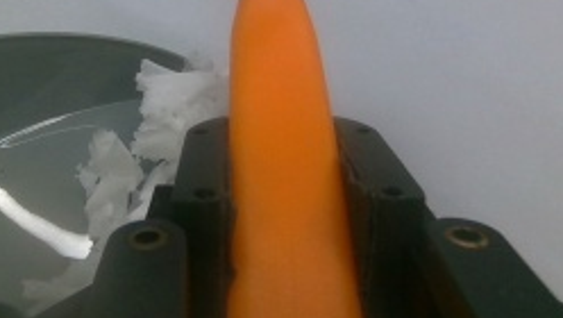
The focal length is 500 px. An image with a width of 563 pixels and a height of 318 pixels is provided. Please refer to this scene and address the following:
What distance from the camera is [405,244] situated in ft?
0.27

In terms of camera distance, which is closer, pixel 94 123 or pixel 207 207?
pixel 207 207

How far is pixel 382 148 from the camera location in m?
0.10

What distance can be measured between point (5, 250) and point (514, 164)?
0.606 ft

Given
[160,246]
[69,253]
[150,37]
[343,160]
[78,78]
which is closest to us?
[160,246]

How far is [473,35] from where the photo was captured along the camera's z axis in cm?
24.0

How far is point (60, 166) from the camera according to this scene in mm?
170

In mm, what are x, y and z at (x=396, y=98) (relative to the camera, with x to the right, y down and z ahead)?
(47, -25, 210)

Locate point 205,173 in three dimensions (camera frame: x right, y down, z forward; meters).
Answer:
(-0.013, 0.003, 0.086)

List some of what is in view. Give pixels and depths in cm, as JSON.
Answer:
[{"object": "orange handle", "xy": [282, 164], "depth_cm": 9.5}]

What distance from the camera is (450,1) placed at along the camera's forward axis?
0.25 m

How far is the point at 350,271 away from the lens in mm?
84

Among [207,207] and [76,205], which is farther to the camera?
[76,205]

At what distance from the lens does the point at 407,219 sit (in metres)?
0.08

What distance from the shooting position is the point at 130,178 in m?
0.17

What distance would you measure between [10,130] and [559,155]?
21.1cm

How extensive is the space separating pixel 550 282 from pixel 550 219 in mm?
25
